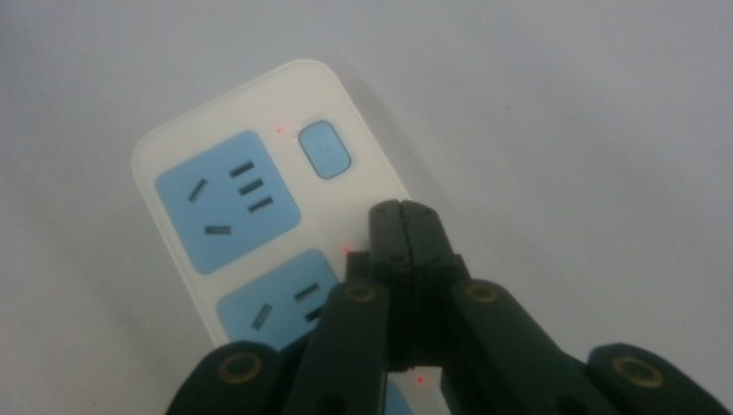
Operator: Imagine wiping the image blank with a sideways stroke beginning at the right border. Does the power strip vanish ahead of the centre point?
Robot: No.
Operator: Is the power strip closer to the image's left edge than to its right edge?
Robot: Yes.
